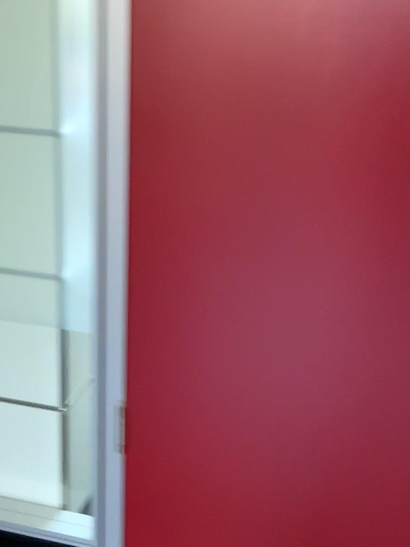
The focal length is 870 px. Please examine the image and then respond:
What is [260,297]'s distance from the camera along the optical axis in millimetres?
1824

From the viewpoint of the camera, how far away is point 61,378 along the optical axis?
219cm

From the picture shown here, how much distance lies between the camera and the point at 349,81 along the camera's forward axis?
1637mm

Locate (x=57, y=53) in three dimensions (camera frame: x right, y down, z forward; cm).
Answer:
(-32, -48, 187)

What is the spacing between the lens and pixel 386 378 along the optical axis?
182 centimetres

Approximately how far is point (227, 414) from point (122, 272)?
1.27ft

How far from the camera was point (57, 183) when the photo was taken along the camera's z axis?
1.99 m

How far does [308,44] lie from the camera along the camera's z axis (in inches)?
64.2

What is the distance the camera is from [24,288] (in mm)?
2099

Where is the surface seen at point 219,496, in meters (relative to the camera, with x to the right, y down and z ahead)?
(0.03, 0.50, 2.02)

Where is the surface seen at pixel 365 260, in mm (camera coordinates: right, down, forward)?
(317, -27, 1743)

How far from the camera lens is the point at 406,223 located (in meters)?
1.70

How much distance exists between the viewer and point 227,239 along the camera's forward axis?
1.80 meters
